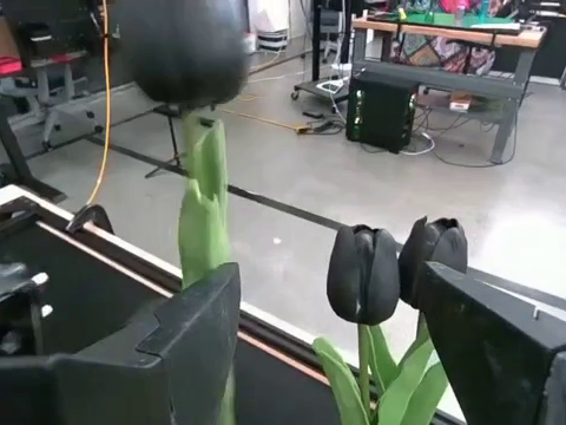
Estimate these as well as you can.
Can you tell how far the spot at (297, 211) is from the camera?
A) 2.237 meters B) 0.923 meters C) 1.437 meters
A
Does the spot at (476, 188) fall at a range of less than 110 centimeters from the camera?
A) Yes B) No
B
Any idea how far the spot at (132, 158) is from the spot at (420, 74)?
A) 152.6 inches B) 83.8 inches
B
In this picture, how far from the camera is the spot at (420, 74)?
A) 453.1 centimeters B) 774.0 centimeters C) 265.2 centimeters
C
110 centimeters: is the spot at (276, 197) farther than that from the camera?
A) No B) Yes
B
